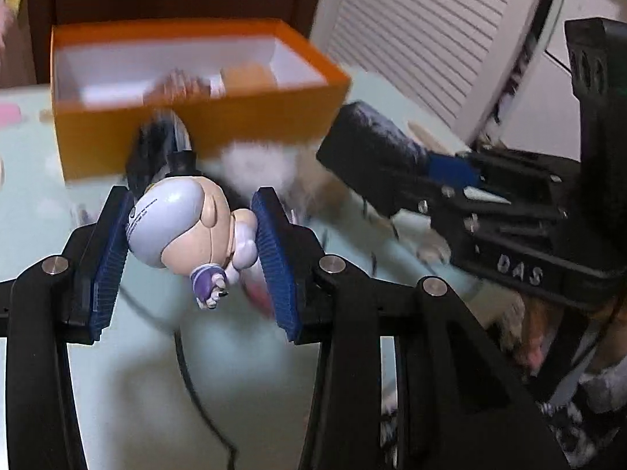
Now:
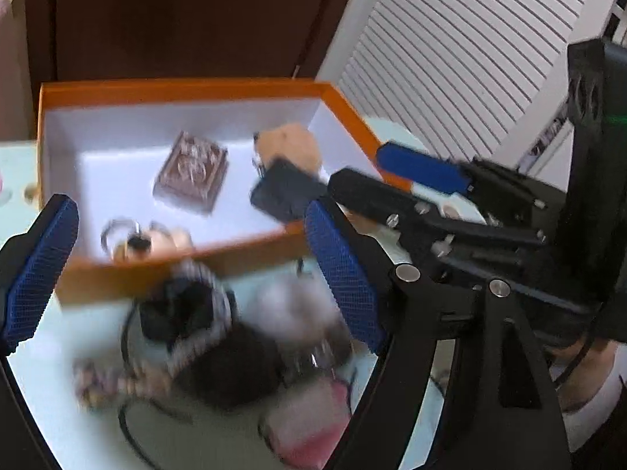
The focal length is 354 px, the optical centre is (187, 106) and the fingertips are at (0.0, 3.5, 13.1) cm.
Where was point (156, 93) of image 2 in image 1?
[145, 34]
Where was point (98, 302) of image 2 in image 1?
[96, 167]
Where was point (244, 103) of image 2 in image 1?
[213, 42]
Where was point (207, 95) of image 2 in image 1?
[184, 35]
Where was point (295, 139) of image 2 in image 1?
[253, 72]
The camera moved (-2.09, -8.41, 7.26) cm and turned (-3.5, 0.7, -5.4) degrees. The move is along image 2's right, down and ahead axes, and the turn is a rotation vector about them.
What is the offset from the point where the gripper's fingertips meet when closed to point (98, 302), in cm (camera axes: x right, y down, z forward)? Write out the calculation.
Match in image 1: (96, 167)
Lens distortion: too large to triangulate
Depth by eye ≈ 17.1 cm
Right of the camera ≈ -5.0 cm
Down from the camera ≈ 10.8 cm
Offset = (right, down, depth) - fingertips = (-5.0, 10.8, 17.1) - (0.0, 3.5, 13.1) = (-5.0, 7.3, 4.0) cm
Between the fingers? no
